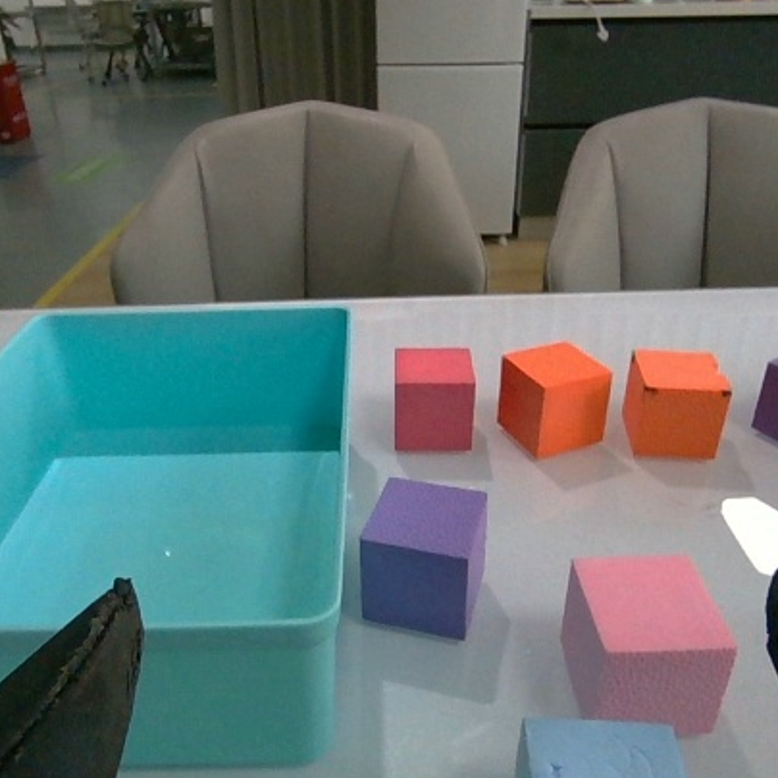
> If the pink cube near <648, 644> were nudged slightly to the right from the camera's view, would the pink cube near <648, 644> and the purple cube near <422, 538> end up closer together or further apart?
further apart
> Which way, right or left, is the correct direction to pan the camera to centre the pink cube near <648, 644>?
right
